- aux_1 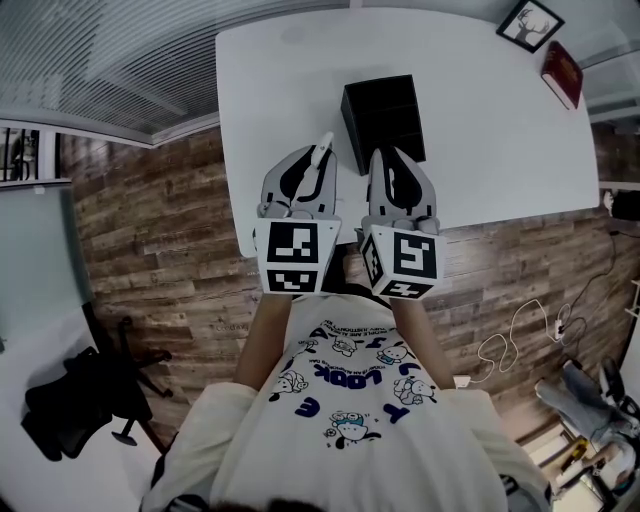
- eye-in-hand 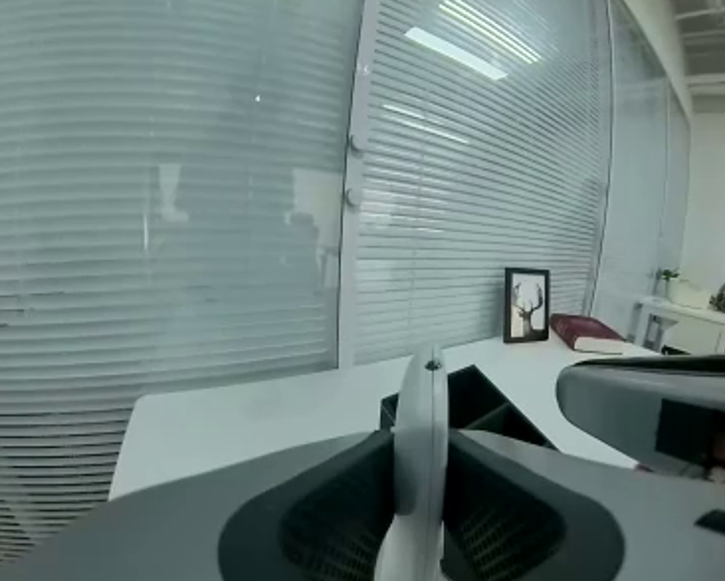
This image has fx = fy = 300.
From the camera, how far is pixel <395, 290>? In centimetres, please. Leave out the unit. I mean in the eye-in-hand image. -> 62.6
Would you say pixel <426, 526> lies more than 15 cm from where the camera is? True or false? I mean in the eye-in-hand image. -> False.
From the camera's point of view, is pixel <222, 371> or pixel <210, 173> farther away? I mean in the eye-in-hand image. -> pixel <222, 371>
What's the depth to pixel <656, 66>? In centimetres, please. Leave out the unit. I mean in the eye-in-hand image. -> 108.4
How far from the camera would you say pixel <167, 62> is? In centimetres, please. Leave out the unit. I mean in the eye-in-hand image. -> 36.5
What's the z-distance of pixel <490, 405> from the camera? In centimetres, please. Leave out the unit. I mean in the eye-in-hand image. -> 30.0
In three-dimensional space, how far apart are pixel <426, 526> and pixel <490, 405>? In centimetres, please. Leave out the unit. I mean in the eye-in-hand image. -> 24.6
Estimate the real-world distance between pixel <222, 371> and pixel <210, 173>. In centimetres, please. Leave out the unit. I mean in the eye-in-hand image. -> 33.3
